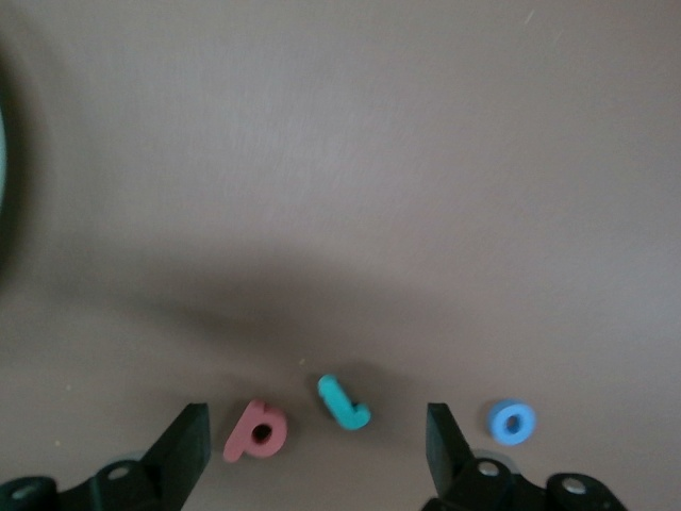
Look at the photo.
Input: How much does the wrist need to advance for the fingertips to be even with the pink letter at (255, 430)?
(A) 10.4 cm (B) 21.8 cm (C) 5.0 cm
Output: C
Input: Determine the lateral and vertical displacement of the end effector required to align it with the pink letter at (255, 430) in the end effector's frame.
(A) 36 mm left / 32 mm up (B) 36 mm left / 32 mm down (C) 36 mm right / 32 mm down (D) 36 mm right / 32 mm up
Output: B
